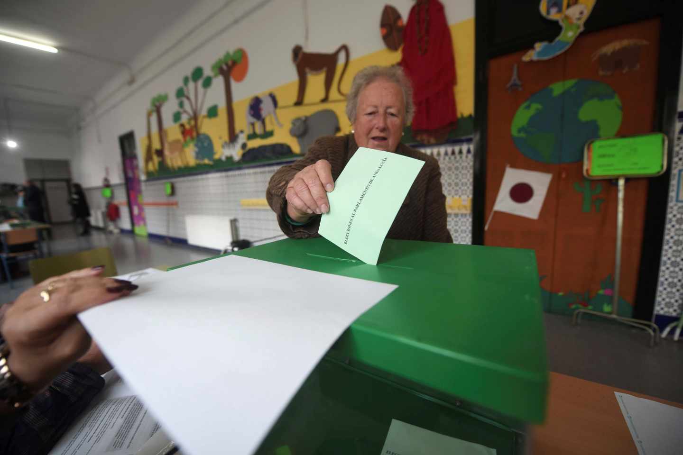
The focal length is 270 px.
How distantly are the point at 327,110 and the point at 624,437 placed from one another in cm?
278

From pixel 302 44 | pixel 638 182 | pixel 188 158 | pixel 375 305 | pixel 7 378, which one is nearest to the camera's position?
pixel 375 305

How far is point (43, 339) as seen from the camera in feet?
1.07

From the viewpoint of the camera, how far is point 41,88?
6441mm

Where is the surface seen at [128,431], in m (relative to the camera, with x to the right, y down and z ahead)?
(-0.39, 0.37, 0.49)

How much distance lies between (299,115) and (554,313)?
2.88m

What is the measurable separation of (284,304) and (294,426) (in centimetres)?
25

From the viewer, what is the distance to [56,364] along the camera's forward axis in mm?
342

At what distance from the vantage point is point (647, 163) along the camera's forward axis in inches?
61.1

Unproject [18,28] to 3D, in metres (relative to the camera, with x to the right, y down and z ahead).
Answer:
(-4.83, -2.98, 4.06)

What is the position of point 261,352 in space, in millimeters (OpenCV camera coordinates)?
(-66, 103, 223)

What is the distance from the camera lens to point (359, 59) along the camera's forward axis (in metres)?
2.41

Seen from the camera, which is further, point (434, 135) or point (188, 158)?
point (188, 158)

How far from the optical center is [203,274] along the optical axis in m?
0.43

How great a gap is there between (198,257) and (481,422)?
4.34 m

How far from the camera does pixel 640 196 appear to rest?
1.66m

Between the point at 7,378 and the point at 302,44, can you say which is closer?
the point at 7,378

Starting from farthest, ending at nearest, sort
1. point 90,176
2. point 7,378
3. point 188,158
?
1. point 90,176
2. point 188,158
3. point 7,378

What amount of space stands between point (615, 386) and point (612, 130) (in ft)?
4.82

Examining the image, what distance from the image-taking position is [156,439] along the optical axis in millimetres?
401

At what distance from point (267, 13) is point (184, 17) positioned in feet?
6.34

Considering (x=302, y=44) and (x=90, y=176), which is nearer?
(x=302, y=44)

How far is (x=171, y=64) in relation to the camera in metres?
4.39
